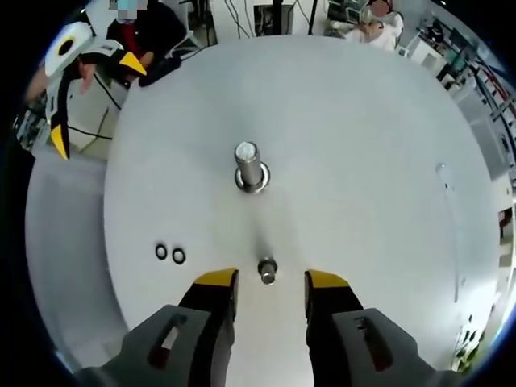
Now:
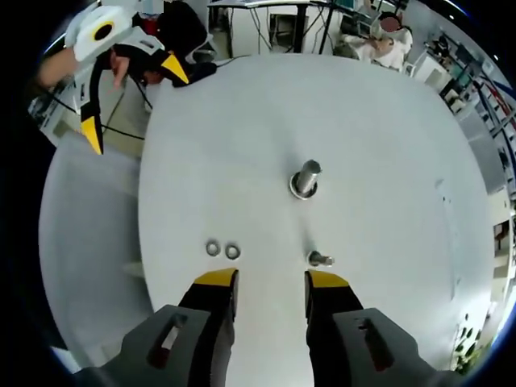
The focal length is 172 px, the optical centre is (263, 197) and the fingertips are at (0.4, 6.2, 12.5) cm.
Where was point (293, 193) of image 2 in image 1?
[241, 187]
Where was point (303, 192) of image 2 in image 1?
[253, 185]
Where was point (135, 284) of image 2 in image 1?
[109, 288]
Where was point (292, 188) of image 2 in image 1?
[239, 181]
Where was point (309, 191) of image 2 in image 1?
[261, 183]
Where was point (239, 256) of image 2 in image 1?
[185, 260]
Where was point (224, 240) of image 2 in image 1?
[172, 243]
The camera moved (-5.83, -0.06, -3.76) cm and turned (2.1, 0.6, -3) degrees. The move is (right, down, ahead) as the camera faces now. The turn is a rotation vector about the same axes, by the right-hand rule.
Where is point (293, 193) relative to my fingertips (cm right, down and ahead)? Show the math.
Match in image 1: (241, 187)
Lens distortion: small
Corrected for the turn = (241, 187) rotated by (-2.1, -0.6, 3) degrees = (240, 192)
Shift in x = 240 - 293 = -53 px
Pixels from centre = 240 - 263 = -23 px
Depth = (focal length × move right - pixels from centre × move ahead) / shift = (172 × (-5.83) - (-23) × (-3.76)) / (-53) = (-1002.76 - 86.48) / (-53) = -1089.24 / (-53) = 20.6 cm
Right of the camera = (x - centre x) × depth / focal length = (293 - 263) × 20.6 / 172 = 3.6 cm
Down from the camera = (y - centre y) × depth / focal length = (193 - 197) × 20.6 / 172 = -0.5 cm
Offset = (right, down, depth) - fingertips = (3.6, -0.5, 20.6) - (0.4, 6.2, 12.5) = (3.2, -6.7, 8.1) cm
Is that point where the fingertips would close? no
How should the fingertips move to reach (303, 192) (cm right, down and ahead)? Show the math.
Match in image 1: (253, 185)
Lens distortion: small
Corrected for the turn = (253, 185) rotated by (-2.1, -0.6, 3) degrees = (252, 191)
Shift in x = 252 - 303 = -51 px
Pixels from centre = 252 - 263 = -11 px
Depth = (focal length × move right - pixels from centre × move ahead) / shift = (172 × (-5.83) - (-11) × (-3.76)) / (-51) = (-1002.76 - 41.36) / (-51) = -1044.12 / (-51) = 20.5 cm
Right of the camera = (x - centre x) × depth / focal length = (303 - 263) × 20.5 / 172 = 4.8 cm
Down from the camera = (y - centre y) × depth / focal length = (192 - 197) × 20.5 / 172 = -0.6 cm
Offset = (right, down, depth) - fingertips = (4.8, -0.6, 20.5) - (0.4, 6.2, 12.5) = (4.4, -6.8, 8.0) cm
Is that point where the fingertips would close? no
